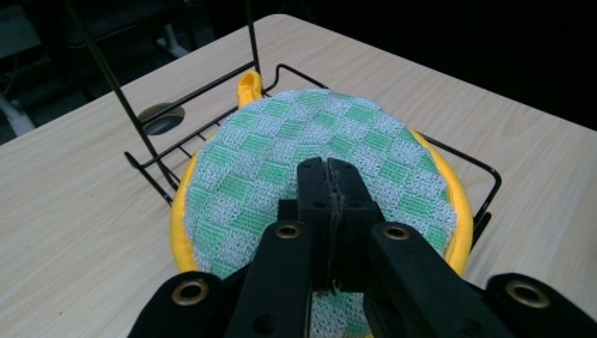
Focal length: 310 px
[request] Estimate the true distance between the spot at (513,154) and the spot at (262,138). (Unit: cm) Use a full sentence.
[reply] The direct distance between the spot at (513,154) and the spot at (262,138) works out to 22.6 centimeters.
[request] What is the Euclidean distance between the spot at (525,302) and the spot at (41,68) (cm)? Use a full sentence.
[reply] The spot at (525,302) and the spot at (41,68) sit about 206.7 centimeters from each other.
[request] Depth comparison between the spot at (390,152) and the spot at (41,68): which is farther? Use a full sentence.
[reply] Of the two, the spot at (390,152) and the spot at (41,68), the farther is the spot at (41,68).
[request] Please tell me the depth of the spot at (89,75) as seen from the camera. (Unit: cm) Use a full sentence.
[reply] The spot at (89,75) lies at roughly 144.3 centimeters from the camera.
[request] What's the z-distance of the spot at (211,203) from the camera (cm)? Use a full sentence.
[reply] From where the picture was taken, the spot at (211,203) is about 12.7 centimeters away.
